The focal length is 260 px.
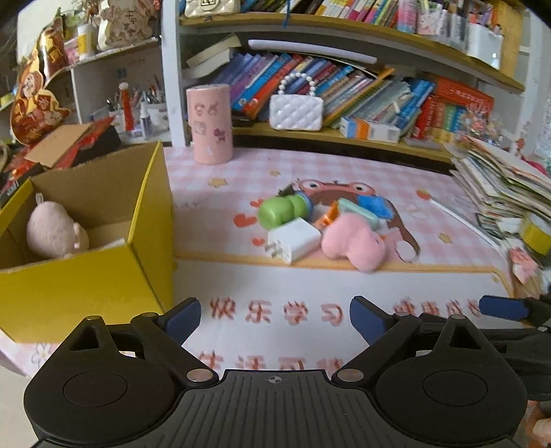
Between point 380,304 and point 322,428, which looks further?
point 380,304

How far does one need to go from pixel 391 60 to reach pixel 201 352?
768 mm

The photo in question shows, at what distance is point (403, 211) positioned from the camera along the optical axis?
40.7 centimetres

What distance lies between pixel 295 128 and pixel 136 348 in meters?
0.576

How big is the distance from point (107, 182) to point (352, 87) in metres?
0.572

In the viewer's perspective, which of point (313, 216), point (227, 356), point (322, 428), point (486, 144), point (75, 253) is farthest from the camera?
point (486, 144)

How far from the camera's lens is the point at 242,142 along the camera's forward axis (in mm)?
627

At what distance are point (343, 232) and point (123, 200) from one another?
31.0 centimetres

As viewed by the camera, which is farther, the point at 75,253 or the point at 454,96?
the point at 454,96

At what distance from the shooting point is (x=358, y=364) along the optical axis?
64 millimetres

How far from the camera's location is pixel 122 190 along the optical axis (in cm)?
31.9

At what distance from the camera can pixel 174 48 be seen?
1.412 ft

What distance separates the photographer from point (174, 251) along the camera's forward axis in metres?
0.312

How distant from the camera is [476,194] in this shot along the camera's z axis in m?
0.427

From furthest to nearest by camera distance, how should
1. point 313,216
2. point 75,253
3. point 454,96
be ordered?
point 454,96
point 313,216
point 75,253

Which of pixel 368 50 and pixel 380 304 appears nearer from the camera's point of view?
pixel 380 304

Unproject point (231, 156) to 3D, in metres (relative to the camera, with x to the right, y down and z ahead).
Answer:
(-0.096, -0.176, 0.529)

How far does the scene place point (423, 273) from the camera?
297 millimetres

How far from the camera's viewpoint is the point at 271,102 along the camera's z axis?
0.530 meters

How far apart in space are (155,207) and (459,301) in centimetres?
36.9

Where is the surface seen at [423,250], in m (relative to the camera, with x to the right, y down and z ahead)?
(0.214, 0.018, 0.331)

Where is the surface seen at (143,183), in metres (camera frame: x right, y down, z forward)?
(-0.121, -0.049, 0.208)

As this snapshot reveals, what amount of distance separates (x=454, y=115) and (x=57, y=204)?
95.4 cm
